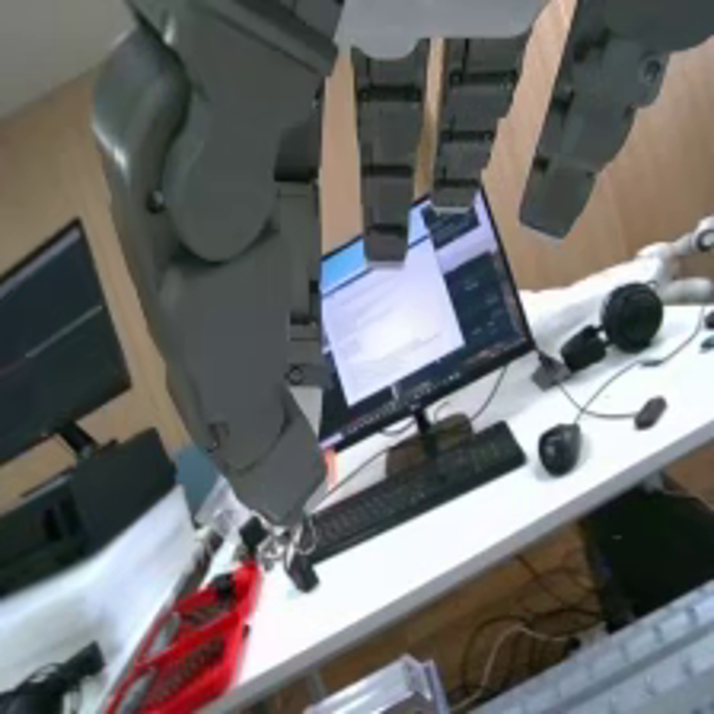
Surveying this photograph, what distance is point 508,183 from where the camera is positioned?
2446mm

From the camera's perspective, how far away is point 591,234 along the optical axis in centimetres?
247.6

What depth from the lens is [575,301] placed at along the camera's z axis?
100.6cm

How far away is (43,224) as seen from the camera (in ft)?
8.473

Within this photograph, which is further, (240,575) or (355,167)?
(355,167)

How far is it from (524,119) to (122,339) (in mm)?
2550

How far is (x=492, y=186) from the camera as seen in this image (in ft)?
8.025

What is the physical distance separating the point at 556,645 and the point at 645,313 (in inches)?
36.82

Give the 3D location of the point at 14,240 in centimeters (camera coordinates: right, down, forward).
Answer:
(-207.0, -51.7, 258.1)

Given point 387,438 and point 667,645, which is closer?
point 667,645

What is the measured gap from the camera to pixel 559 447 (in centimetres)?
66.0

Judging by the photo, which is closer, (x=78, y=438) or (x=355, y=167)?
(x=78, y=438)

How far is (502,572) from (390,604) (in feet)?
4.663

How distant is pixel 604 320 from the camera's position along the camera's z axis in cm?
95.1

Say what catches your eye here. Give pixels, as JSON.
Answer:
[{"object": "clear-walled box", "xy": [380, 686]}]

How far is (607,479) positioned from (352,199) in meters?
2.260

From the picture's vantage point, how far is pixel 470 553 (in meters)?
0.597

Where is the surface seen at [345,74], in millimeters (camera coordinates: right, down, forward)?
(-95, -1263, 2597)
